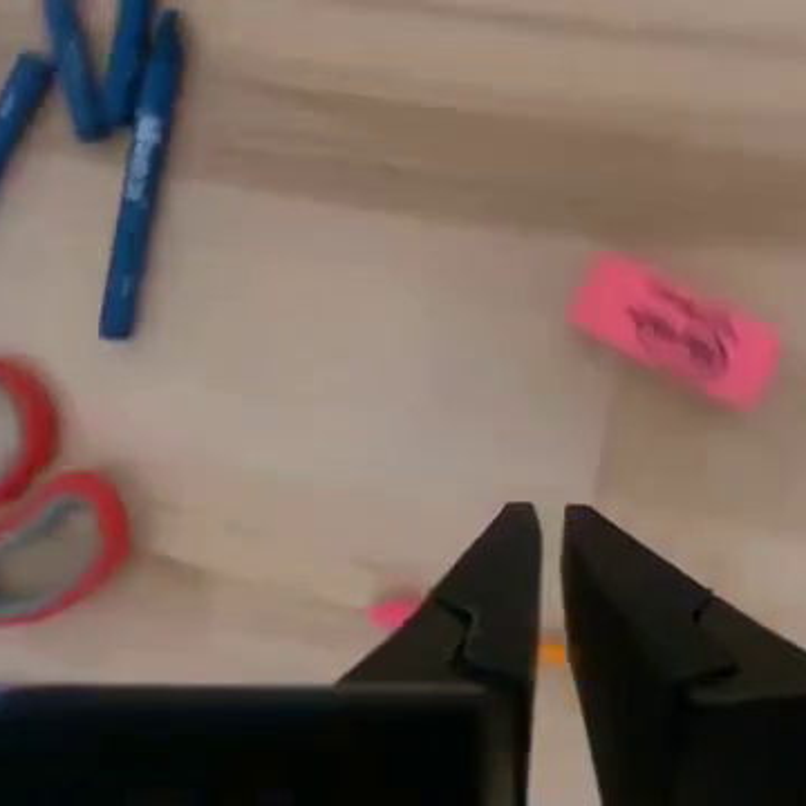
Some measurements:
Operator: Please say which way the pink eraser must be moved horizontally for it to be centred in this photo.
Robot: left
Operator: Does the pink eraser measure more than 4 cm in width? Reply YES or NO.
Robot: NO
